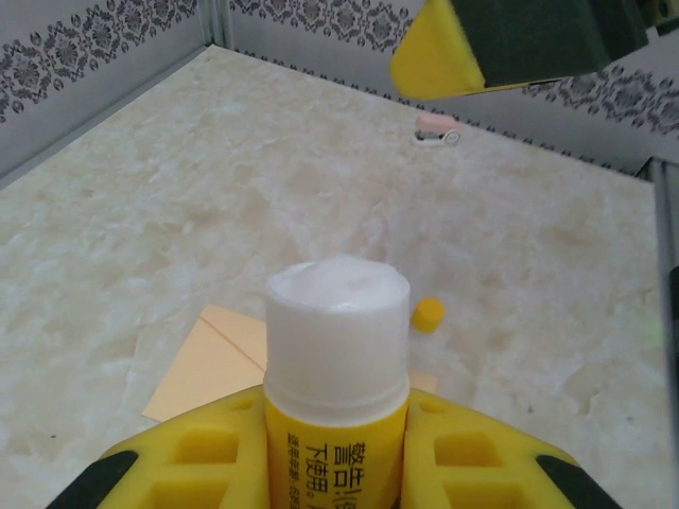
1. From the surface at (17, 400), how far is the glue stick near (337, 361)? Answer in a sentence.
The actual distance between the surface at (17, 400) and the glue stick near (337, 361) is close to 0.377m.
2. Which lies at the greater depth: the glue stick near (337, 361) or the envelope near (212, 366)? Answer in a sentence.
Of the pair the glue stick near (337, 361) and the envelope near (212, 366), the one farther out is the envelope.
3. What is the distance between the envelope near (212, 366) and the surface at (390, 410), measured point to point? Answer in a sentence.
Taking depth into account, the envelope near (212, 366) and the surface at (390, 410) are 0.317m apart.
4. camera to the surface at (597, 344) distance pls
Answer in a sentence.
From where the picture was taken, the surface at (597, 344) is about 0.396m away.
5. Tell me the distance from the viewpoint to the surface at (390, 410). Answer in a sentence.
In this image, the depth of the surface at (390, 410) is roughly 0.066m.
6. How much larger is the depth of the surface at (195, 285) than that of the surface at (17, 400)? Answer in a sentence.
With the surface at (17, 400) set to zero depth, the surface at (195, 285) sits at 0.078m.
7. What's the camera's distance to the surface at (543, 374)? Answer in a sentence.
The camera depth at the surface at (543, 374) is 0.372m.
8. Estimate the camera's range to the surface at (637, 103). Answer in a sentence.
The surface at (637, 103) appears at a camera distance of 0.555m.
